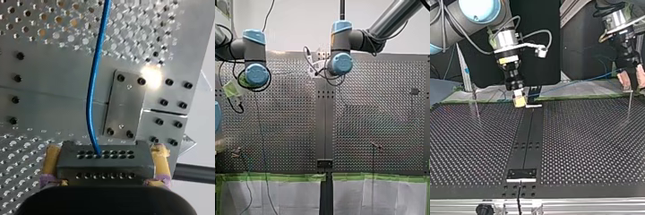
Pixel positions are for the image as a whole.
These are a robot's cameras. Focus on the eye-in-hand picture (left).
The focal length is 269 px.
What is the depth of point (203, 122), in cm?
44.3
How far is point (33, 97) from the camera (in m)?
0.377
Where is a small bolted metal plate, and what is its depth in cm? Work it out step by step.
Position in the image: (124, 108)
Edges: (118, 138), (131, 74)
Size in the image = √((131 - 118)² + (138 - 74)²) = 65 px
True size ≈ 9.6 cm
Distance from the camera = focal length · true size / size in the image = 269 · 9.6 / 65 = 39.7 cm
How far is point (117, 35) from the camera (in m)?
0.368
